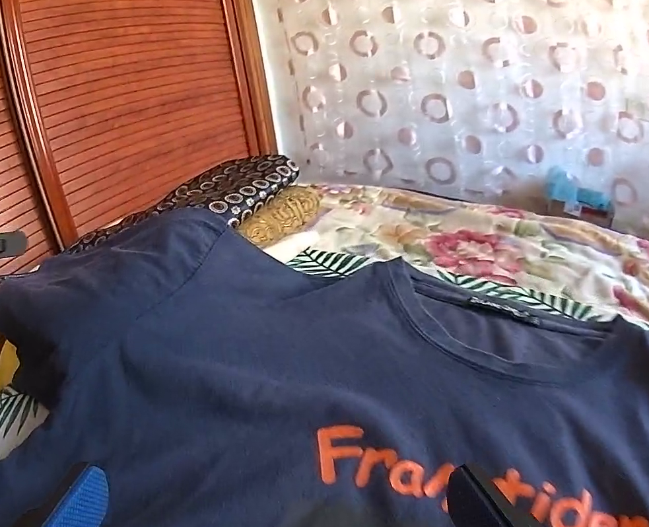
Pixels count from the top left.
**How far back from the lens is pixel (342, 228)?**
Pixel (342, 228) appears at a camera distance of 118.1 cm.

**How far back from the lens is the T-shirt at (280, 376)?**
The T-shirt at (280, 376) appears at a camera distance of 31.0 cm.

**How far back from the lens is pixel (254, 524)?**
Pixel (254, 524) appears at a camera distance of 19.9 cm.

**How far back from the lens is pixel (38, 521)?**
Pixel (38, 521) appears at a camera distance of 5.9 cm.

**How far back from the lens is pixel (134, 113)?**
Pixel (134, 113) appears at a camera distance of 86.7 cm.

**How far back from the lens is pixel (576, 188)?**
Pixel (576, 188) appears at a camera distance of 159.3 cm.

